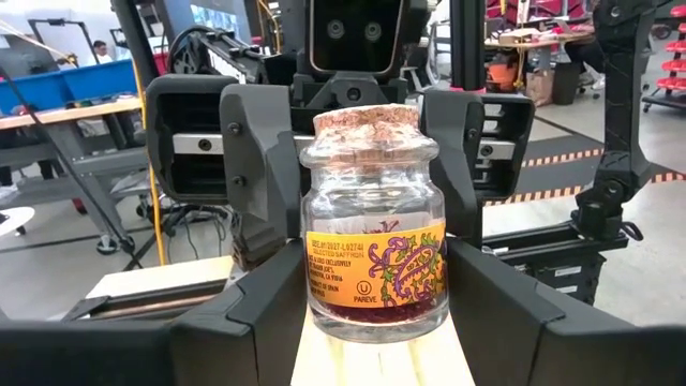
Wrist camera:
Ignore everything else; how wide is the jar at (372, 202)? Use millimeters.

36 mm

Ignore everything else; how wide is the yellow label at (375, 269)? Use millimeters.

18 mm

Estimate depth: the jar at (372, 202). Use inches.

3.2 in

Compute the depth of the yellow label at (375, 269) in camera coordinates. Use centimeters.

8.2 cm

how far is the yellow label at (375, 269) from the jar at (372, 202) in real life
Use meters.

0.016 m

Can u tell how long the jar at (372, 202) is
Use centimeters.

5.8 cm

